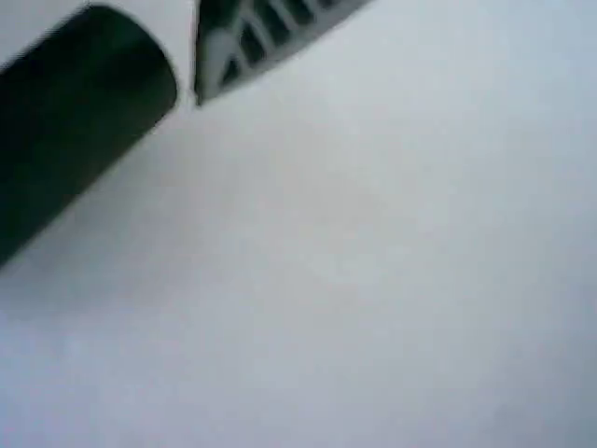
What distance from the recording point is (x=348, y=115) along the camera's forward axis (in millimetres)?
148

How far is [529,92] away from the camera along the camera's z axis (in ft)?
0.449

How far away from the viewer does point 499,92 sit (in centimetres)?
13.8

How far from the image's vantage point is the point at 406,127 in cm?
14.7

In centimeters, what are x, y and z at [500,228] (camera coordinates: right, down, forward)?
(7.7, 0.4, 15.8)

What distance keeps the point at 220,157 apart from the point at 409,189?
2.84 inches

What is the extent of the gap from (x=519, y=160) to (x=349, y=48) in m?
0.070

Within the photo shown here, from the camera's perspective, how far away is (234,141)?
158 mm

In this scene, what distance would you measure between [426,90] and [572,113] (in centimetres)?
4.7

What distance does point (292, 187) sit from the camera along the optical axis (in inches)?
6.41

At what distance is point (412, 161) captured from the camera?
0.498 ft

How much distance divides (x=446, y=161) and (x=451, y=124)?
0.042 ft

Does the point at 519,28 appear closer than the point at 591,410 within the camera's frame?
Yes

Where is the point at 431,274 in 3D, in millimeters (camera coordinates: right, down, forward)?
(56, 23, 171)

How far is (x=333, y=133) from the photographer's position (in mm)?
152
